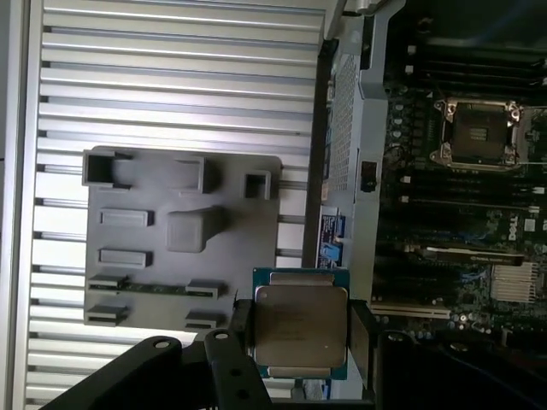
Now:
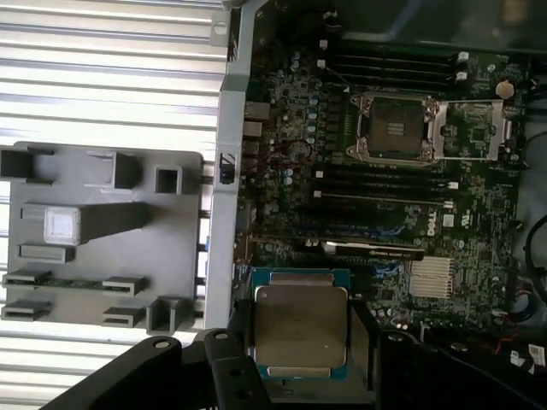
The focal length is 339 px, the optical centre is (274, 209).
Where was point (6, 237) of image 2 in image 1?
[84, 242]
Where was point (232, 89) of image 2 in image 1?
[373, 97]
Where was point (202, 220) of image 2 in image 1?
[281, 225]
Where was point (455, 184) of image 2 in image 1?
[541, 189]
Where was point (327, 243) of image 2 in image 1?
[427, 249]
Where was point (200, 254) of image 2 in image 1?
[278, 258]
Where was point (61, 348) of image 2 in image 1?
hidden
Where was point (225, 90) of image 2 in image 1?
[367, 98]
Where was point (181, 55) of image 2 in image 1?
[261, 59]
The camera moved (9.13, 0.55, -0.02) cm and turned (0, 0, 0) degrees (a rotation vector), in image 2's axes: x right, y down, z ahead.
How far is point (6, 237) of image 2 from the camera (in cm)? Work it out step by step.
Same point in image 1: (84, 242)
Lens distortion: small
With the camera's turn undone = (84, 242) rotated by (0, 0, 0) degrees = (84, 242)
Shift in x = 84 - 6 = 78 px
Pixels from centre = 84 - 274 = -190 px
Depth = (focal length * move right - pixels from centre * move ahead) / shift = (339 * 9.13 - (-190) * (-0.02)) / 78 = (3095.07 - 3.8) / 78 = 3091.27 / 78 = 39.6 cm
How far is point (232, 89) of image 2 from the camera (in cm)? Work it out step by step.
Same point in image 1: (373, 97)
Lens distortion: small
With the camera's turn undone = (373, 97) rotated by (0, 0, 0) degrees = (373, 97)
Shift in x = 373 - 232 = 141 px
Pixels from centre = 373 - 274 = 99 px
Depth = (focal length * move right - pixels from centre * move ahead) / shift = (339 * 9.13 - 99 * (-0.02)) / 141 = (3095.07 - (-1.98)) / 141 = 3097.05 / 141 = 22.0 cm
